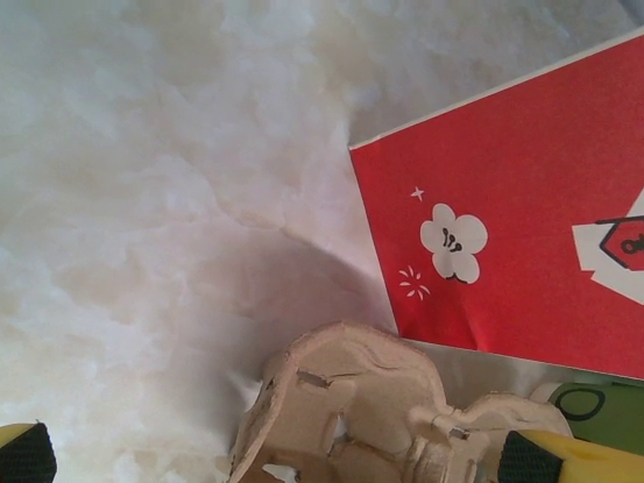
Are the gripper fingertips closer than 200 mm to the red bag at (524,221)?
Yes.

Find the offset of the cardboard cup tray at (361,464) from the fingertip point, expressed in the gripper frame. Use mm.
42 mm to the right, 108 mm down and 94 mm forward, gripper frame.

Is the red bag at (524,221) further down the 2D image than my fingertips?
No.

